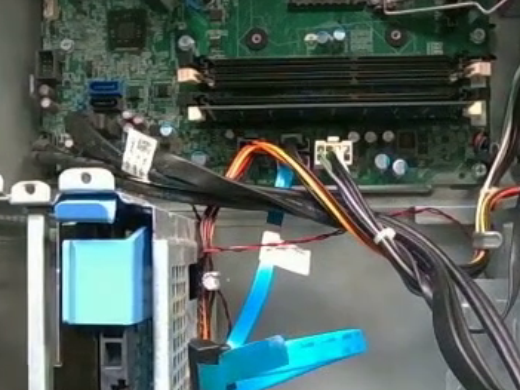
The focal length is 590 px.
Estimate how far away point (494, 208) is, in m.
0.291
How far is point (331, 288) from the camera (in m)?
0.335
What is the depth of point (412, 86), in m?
0.308
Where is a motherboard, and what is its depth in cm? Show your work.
Position in the image: (217, 20)
Edge pixels: (44, 26), (491, 40)
Apparent size = √((491 - 44)² + (40 - 26)²) = 447 px
Actual size ≈ 24.3 cm
Distance from the camera = focal length · actual size / apparent size = 590 · 24.3 / 447 = 32.1 cm
